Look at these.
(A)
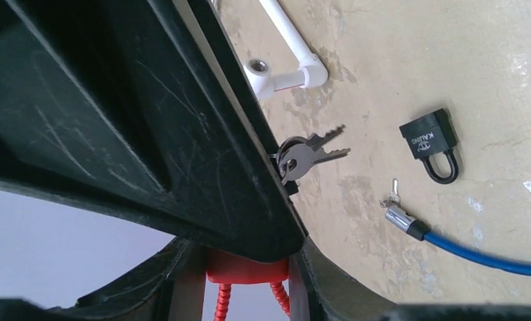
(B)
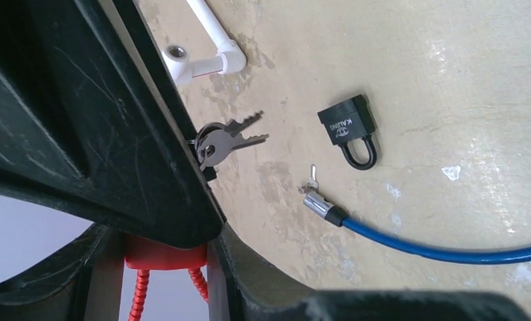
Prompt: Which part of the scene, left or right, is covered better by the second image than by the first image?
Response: right

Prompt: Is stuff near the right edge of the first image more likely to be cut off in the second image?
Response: no

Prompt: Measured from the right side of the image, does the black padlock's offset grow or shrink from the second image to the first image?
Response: shrink

